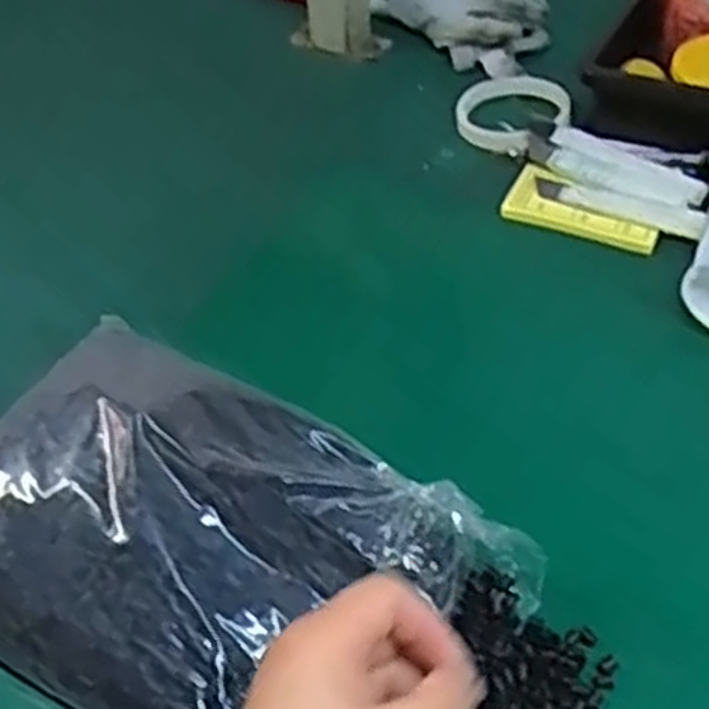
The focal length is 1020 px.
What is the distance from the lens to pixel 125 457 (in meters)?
0.496

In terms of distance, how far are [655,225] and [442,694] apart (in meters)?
0.460

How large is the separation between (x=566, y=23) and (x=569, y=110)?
14.5cm

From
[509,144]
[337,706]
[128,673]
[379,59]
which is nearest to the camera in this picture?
[337,706]

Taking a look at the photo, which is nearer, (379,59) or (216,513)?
(216,513)

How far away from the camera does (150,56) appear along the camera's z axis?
96.3 centimetres

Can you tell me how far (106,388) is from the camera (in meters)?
0.524

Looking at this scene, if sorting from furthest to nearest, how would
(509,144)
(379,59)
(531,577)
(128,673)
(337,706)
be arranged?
(379,59), (509,144), (531,577), (128,673), (337,706)

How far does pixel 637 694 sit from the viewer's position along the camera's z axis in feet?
1.533

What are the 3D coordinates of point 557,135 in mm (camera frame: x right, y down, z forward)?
(151, -163, 781)

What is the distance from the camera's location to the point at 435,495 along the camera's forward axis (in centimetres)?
46.1

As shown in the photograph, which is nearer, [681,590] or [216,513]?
[216,513]

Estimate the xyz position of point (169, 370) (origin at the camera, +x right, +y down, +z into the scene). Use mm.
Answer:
(-98, 8, 537)

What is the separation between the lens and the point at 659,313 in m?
0.693

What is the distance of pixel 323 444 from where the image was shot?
1.710ft

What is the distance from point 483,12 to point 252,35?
221mm

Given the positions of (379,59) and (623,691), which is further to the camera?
(379,59)

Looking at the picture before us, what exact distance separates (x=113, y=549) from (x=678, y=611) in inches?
11.19

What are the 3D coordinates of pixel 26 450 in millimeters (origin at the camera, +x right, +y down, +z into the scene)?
(-166, 48, 510)

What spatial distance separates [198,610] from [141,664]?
0.115 ft

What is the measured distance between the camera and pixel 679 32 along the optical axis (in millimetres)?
822

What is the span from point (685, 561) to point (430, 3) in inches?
22.44

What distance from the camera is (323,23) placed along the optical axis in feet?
3.020
